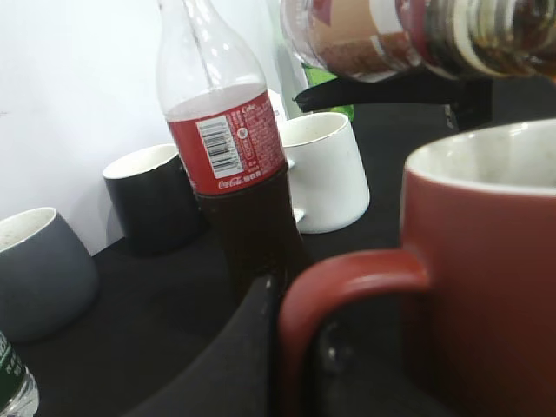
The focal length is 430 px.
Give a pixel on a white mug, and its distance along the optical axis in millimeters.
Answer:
(324,170), 354 millimeters

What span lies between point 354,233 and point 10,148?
0.325 m

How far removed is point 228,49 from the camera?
22.9 cm

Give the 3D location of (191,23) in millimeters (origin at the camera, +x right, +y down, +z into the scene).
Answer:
(-45, -89, 224)

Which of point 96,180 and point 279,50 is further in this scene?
point 279,50

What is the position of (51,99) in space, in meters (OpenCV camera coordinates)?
(-0.223, -0.093, 0.425)

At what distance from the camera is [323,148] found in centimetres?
34.9

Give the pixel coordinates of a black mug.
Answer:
[151, 196]

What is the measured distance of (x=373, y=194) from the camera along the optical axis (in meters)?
0.415

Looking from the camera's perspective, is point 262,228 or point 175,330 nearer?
point 262,228

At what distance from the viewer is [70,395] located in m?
0.280

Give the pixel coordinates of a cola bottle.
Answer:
(231, 164)

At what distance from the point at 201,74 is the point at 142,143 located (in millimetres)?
301

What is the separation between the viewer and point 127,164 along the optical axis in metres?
0.466

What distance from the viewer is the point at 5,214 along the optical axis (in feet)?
1.319

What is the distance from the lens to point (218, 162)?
0.232 meters

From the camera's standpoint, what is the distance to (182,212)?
0.422 meters

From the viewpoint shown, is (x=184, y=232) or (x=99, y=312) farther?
(x=184, y=232)

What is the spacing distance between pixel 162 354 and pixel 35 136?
0.257 meters

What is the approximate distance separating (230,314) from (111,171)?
21.6 centimetres
